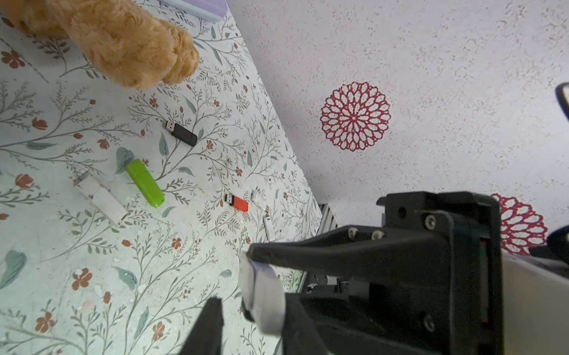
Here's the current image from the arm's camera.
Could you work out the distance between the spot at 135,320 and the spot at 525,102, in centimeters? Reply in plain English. The estimated distance from the spot at 525,102 to the spot at 135,320 is 80 centimeters.
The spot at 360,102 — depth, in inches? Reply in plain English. The spot at 360,102 lies at roughly 26 inches from the camera.
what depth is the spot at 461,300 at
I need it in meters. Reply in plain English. Seen from the camera, the spot at 461,300 lies at a depth of 0.11 meters.
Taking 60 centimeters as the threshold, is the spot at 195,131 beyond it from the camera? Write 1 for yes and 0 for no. 0
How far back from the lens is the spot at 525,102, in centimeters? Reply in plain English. The estimated depth of the spot at 525,102 from the camera is 58 centimeters.
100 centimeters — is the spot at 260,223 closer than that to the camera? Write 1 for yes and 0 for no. 1
